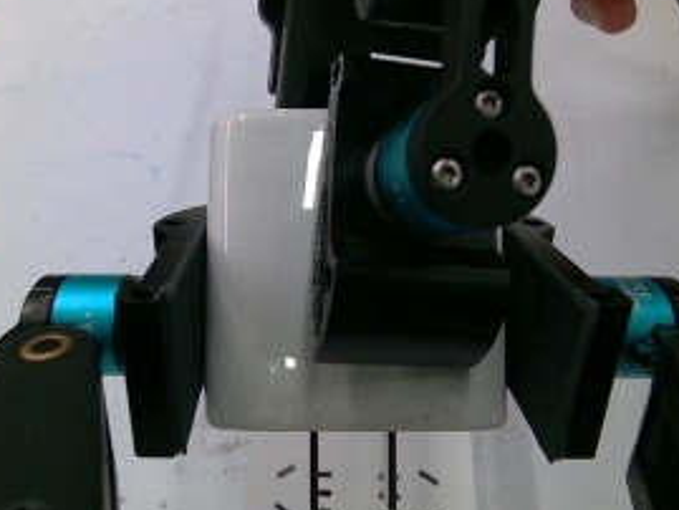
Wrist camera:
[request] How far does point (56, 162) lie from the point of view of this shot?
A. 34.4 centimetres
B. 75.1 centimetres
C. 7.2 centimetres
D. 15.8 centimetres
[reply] A.
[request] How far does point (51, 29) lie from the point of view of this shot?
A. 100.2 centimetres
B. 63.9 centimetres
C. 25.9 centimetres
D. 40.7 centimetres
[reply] D.
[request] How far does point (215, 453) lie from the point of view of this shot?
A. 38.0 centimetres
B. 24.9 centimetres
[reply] B.
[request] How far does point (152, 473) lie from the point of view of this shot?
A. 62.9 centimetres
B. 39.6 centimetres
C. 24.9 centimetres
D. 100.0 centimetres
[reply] C.
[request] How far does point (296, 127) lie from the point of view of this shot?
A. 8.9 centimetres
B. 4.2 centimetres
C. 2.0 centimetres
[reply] A.
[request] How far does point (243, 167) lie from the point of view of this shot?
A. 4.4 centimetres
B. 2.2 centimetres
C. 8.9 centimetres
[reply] C.
